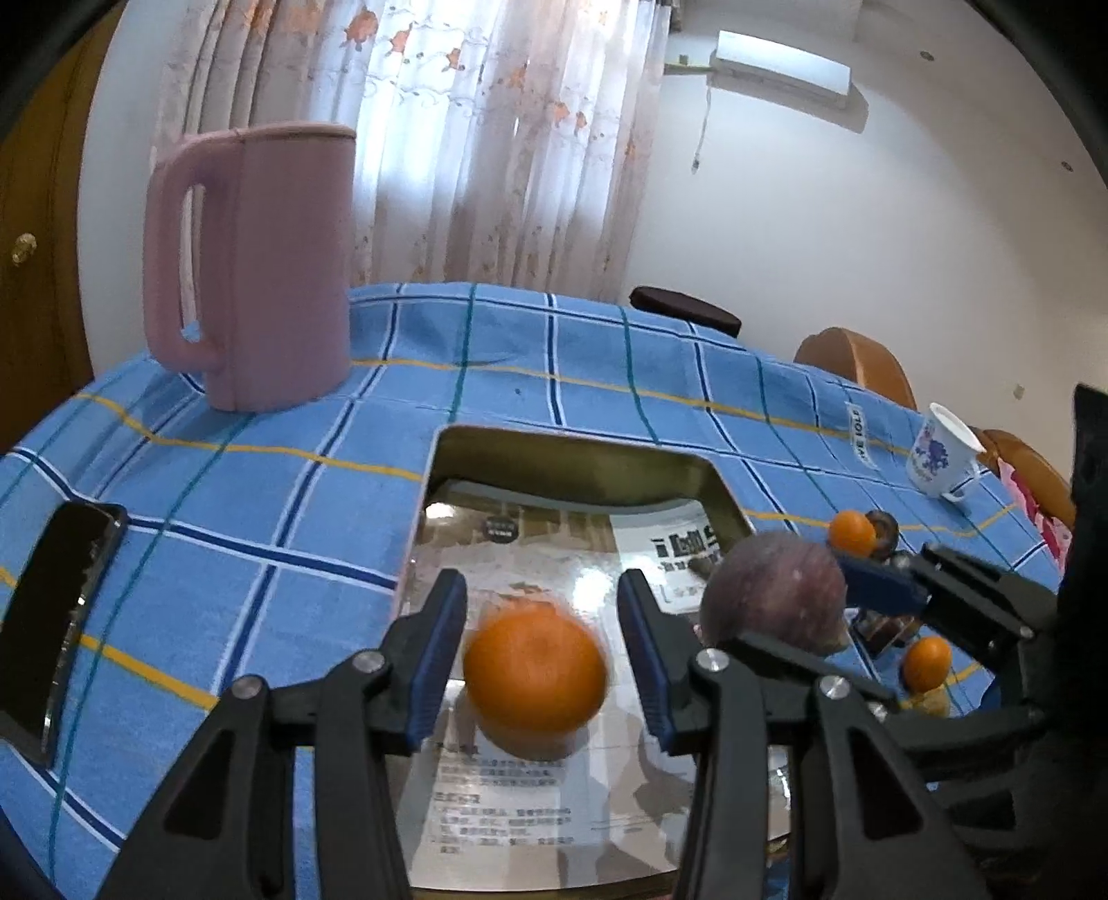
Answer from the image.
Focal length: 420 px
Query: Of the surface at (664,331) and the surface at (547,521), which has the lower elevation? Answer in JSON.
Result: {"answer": "surface at (547,521)"}
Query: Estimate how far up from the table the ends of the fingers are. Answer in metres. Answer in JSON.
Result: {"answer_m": 0.048}
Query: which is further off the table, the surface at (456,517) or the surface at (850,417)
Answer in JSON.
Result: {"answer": "surface at (850,417)"}
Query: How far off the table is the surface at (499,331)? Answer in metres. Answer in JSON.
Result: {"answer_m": 0.030}
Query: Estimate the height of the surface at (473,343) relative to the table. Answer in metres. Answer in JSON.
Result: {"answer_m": 0.018}
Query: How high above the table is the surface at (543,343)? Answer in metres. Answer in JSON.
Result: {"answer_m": 0.025}
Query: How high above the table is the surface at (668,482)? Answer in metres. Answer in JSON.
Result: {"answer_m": 0.024}
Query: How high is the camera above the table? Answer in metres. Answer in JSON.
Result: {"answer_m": 0.151}
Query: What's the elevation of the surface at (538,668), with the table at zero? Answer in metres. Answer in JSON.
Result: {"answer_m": 0.034}
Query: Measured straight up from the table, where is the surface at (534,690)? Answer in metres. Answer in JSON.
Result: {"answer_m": 0.032}
